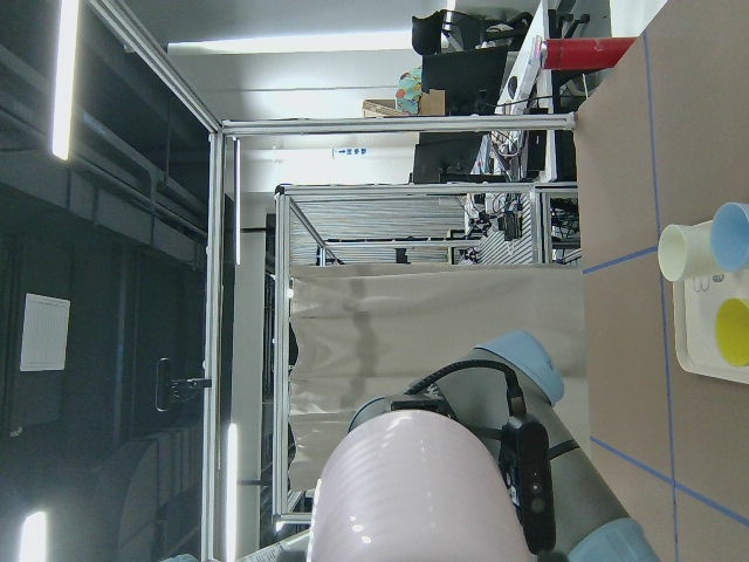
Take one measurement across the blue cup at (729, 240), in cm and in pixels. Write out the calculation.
Physical size ≈ 7.6 cm
Edge pixels: (729, 203), (729, 271)
Size in the image = 271 - 203 = 68 px
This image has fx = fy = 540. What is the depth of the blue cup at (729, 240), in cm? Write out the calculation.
Depth = focal length × physical size / size in the image = 540 × 7.6 / 68 = 60.4 cm
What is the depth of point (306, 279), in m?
1.915
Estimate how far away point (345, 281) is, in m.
1.905
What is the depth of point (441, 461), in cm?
16.1
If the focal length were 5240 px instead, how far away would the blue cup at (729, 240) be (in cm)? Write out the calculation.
Depth = focal length × physical size / size in the image = 5240 × 7.6 / 68 = 585.6 cm
